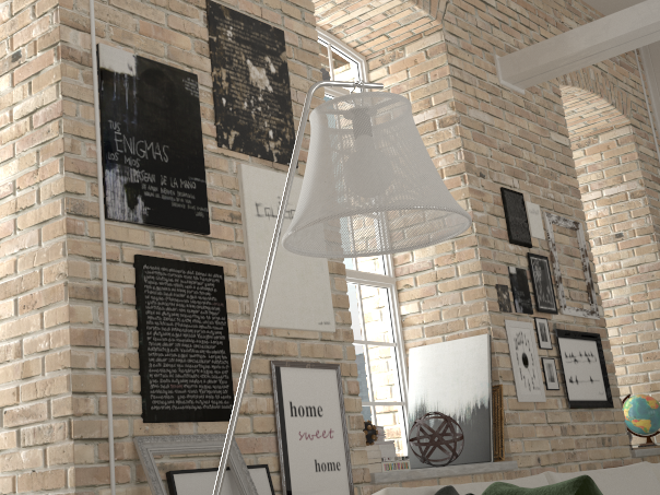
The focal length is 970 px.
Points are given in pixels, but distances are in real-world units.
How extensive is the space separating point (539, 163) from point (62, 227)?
14.6 ft

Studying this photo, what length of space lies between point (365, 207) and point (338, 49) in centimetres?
491

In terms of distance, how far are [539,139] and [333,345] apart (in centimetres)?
325

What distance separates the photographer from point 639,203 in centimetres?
900

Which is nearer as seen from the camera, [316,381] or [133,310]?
[133,310]

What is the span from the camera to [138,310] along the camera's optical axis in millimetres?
3923

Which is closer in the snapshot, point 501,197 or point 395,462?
point 395,462

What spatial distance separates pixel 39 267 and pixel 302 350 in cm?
141

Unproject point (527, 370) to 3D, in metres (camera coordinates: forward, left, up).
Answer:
(6.40, -1.25, -0.78)

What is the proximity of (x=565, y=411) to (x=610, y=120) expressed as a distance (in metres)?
3.46

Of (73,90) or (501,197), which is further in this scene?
(501,197)

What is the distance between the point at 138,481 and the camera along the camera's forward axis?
375cm

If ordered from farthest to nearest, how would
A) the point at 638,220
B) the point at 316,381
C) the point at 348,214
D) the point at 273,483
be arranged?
1. the point at 638,220
2. the point at 316,381
3. the point at 273,483
4. the point at 348,214

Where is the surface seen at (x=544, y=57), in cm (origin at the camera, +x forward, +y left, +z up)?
(695, -151, 135)

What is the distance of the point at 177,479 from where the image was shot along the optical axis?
3869mm

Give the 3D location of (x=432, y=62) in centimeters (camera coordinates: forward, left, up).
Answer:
(667, -69, 126)

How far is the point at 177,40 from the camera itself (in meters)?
4.49

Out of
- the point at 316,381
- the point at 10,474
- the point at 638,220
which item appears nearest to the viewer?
the point at 10,474

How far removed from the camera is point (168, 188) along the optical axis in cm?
420

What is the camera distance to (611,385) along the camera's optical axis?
7.38m

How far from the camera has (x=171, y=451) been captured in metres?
3.87

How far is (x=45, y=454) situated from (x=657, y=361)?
21.1 ft

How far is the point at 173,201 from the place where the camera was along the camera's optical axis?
13.8ft
